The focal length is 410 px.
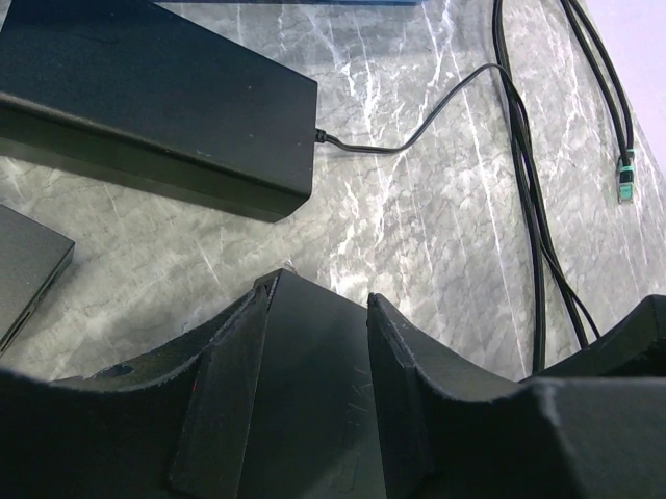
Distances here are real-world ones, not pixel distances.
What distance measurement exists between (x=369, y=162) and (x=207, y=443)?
0.604 feet

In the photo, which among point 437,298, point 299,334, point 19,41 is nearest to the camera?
point 19,41

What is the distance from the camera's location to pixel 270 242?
187mm

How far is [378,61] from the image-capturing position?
0.858 feet

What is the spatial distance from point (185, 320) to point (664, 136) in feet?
2.196

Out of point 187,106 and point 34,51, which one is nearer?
point 34,51

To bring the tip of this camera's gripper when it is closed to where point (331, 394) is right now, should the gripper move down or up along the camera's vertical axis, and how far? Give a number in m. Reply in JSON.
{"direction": "down", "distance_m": 0.037}

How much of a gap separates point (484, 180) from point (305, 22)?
16.4 cm

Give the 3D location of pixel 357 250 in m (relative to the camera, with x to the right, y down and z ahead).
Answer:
(0.014, -0.001, 0.215)

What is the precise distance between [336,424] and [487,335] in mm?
142

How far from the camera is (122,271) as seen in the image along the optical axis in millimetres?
149

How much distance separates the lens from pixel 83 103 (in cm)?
12.1

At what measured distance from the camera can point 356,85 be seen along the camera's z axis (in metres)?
0.245

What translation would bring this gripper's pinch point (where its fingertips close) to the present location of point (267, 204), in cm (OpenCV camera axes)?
(-2.0, -3.7, 1.7)

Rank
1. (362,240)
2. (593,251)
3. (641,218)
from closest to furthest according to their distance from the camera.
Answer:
(362,240), (593,251), (641,218)

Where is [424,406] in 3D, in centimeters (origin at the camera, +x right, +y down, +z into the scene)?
(1.4, 2.4, 6.3)

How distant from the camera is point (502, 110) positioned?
33.9cm

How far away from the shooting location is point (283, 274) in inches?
6.25

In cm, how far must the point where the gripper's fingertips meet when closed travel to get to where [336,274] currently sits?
5.5

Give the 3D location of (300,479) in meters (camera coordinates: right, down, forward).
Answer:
(-0.011, 0.080, 0.142)

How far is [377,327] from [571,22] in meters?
0.551

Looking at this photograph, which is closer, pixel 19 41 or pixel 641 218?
pixel 19 41

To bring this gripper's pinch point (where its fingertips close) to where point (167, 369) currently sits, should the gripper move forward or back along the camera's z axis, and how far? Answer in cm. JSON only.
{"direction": "back", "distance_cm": 7.2}

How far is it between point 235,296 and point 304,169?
6.0 centimetres

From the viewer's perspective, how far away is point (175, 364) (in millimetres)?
80

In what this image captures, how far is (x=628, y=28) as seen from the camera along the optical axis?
0.536 meters

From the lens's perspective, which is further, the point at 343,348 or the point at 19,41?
the point at 343,348
